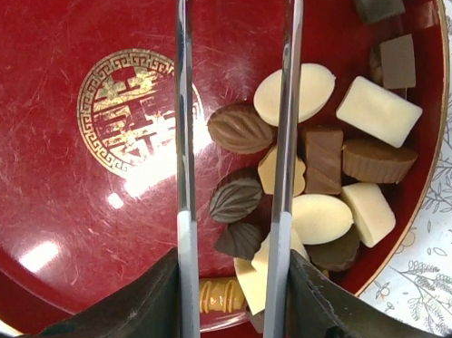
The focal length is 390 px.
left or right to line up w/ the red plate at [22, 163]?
left
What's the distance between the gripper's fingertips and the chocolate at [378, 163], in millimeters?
89 millimeters
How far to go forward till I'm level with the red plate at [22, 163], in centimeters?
8.5 centimeters
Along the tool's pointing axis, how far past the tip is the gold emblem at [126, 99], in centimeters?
9.8 centimeters
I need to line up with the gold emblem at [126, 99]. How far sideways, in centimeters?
left by 5.8 centimeters
